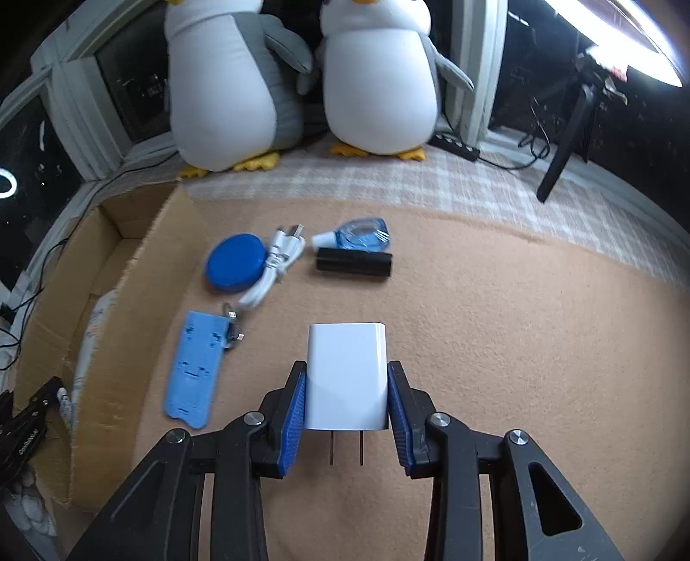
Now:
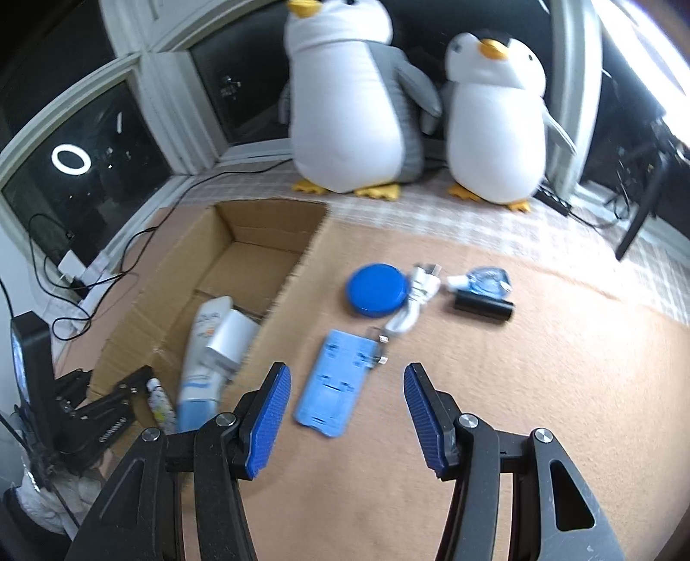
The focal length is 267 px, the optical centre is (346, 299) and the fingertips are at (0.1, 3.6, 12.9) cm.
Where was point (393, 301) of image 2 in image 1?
[250, 272]
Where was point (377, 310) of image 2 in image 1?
[234, 283]
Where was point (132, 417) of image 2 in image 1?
[44, 427]
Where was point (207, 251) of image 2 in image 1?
[96, 252]
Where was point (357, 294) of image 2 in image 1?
[215, 271]
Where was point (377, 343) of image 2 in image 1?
[231, 319]
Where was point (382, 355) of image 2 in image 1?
[240, 333]
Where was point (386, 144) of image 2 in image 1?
[256, 112]
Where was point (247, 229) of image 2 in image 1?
[128, 223]
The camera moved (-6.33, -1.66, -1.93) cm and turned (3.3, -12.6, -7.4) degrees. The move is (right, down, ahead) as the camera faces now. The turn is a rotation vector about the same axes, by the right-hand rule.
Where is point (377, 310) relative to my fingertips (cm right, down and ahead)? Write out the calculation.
Match in image 1: (234, 283)
Lens distortion: too large to triangulate
Depth by eye ≈ 21.0 cm
Right of the camera = (x - centre x) × depth / focal length = (377 - 346) × 21.0 / 267 = 2.4 cm
Down from the camera = (y - centre y) × depth / focal length = (310 - 299) × 21.0 / 267 = 0.9 cm
Offset = (right, down, depth) - fingertips = (2.4, 0.9, 21.0) - (0.1, 3.6, 12.9) = (2.3, -2.7, 8.1) cm
Would closing now pinch that exact spot? no
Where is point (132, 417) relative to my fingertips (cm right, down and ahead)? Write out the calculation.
Match in image 1: (44, 427)
Lens distortion: too large to triangulate
Depth by eye ≈ 14.9 cm
Right of the camera ≈ -17.5 cm
Down from the camera ≈ 9.6 cm
Offset = (right, down, depth) - fingertips = (-17.5, 9.6, 14.9) - (0.1, 3.6, 12.9) = (-17.6, 6.0, 2.0) cm
Would closing now pinch that exact spot? no
